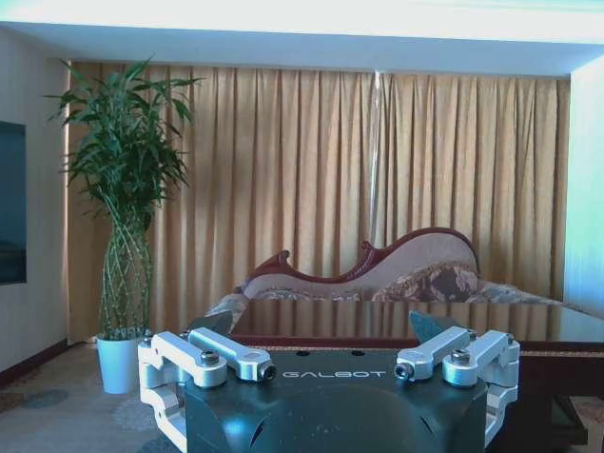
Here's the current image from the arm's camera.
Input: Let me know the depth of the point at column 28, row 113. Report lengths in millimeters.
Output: 2611 millimeters
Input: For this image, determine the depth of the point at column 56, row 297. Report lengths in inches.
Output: 116.3 inches
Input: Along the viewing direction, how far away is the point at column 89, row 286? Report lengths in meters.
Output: 3.099 meters
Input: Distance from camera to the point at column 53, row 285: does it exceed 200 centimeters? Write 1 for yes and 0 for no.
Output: 1
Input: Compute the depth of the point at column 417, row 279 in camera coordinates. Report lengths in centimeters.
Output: 236.6 centimeters
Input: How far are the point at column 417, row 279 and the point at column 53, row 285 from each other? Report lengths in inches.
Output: 107.6 inches
